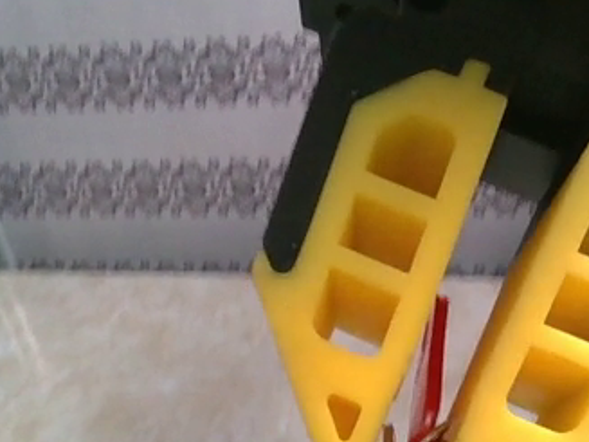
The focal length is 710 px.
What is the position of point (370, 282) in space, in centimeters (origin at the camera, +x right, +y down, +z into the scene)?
(1.1, 0.9, 9.8)

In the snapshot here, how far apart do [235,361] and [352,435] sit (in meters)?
0.58

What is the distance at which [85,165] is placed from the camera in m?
0.88

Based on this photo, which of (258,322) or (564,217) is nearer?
(564,217)

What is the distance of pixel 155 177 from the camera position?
859mm

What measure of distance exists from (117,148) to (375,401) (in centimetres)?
79.2

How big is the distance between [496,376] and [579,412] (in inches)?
0.51

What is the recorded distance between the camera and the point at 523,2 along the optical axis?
0.337ft

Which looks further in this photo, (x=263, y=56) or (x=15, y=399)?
(x=263, y=56)

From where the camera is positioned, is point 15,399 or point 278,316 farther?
point 15,399

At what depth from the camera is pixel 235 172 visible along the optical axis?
828mm

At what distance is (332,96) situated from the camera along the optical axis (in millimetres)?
102

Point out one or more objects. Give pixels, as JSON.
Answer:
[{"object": "key tag", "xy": [433, 374]}]

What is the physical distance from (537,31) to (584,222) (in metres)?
0.03

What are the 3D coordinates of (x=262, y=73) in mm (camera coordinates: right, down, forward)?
(-32, -152, 766)

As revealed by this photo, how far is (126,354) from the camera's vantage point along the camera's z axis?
2.290ft

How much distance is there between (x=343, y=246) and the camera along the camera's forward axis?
102mm

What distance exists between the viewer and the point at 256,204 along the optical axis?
2.760 feet
